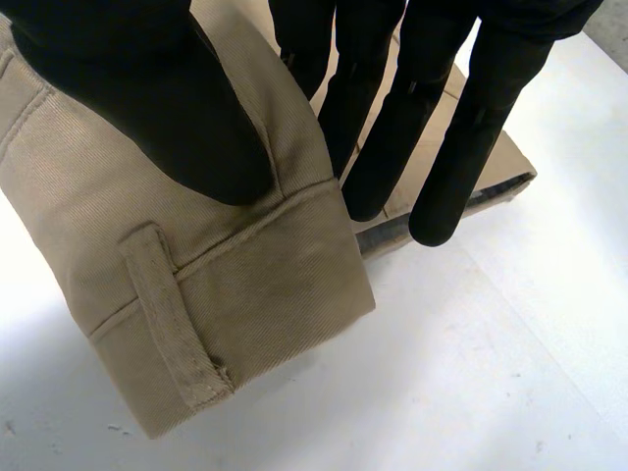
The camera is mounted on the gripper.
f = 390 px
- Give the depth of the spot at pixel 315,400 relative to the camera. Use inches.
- 6.4 inches
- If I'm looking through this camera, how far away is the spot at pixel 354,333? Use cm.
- 18.3 centimetres
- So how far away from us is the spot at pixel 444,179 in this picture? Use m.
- 0.121 metres
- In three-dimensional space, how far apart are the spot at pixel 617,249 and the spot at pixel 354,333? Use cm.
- 25.7 centimetres
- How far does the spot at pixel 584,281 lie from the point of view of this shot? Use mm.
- 269 millimetres
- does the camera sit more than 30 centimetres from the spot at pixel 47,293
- No
